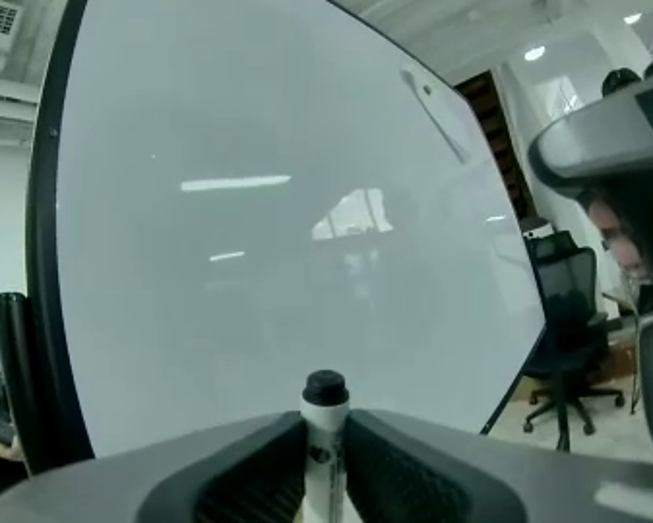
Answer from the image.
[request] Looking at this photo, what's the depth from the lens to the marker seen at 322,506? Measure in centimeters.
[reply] About 10.1 cm.
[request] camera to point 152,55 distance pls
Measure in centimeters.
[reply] About 21.2 cm.
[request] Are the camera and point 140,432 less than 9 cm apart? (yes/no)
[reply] No.
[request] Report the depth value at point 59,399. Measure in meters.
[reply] About 0.116 m.
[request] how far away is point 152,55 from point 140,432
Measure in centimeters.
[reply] About 31.1 cm.
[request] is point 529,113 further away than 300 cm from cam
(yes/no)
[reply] No.
